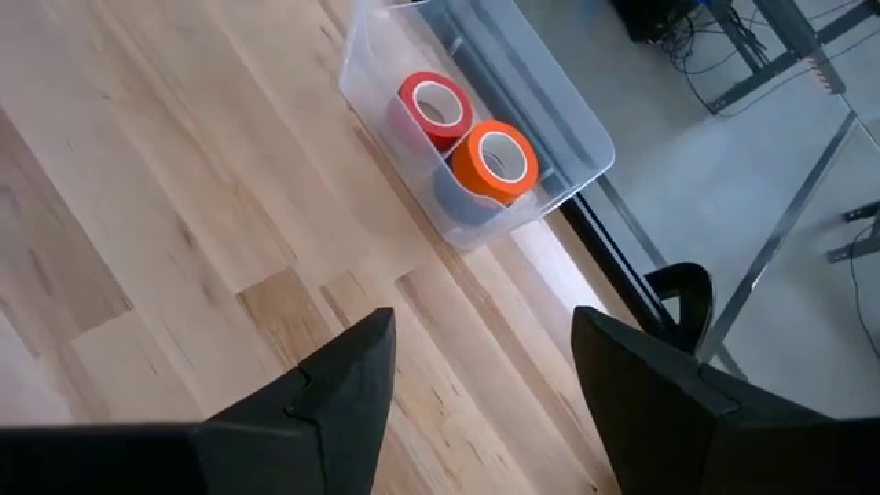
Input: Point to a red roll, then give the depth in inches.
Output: (436,106), 14.5 inches
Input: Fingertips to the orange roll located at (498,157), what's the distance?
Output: 9.8 inches
